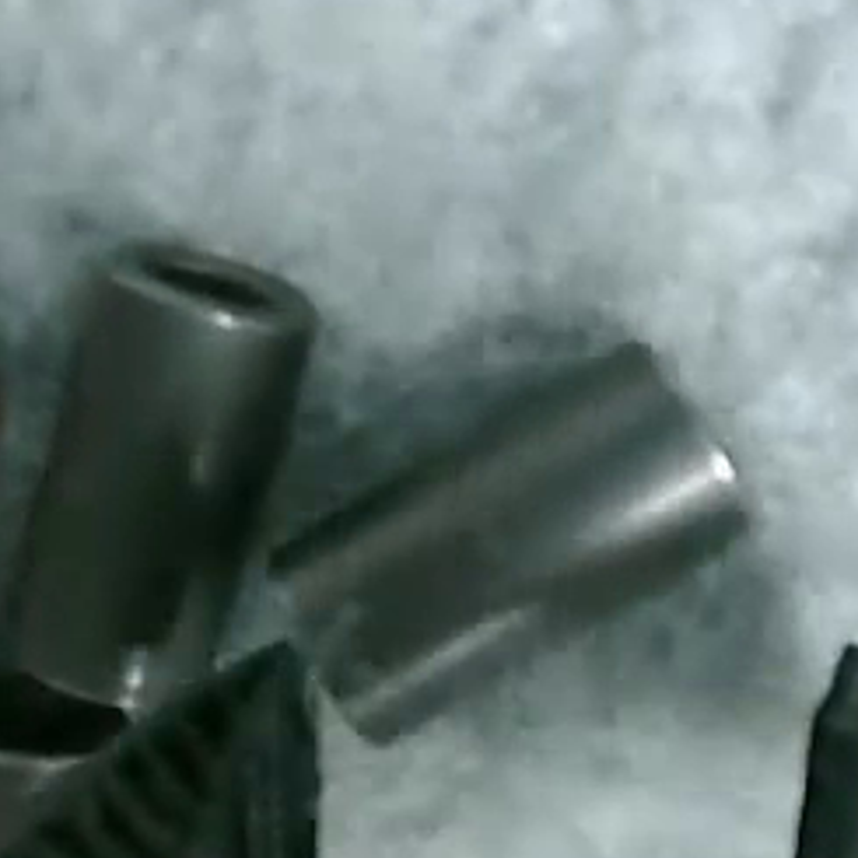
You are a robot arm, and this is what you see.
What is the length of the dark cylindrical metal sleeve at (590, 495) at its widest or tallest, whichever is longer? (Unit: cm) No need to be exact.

4

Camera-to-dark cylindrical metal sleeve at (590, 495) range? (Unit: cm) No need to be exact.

12

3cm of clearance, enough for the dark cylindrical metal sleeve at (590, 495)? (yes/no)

Yes.

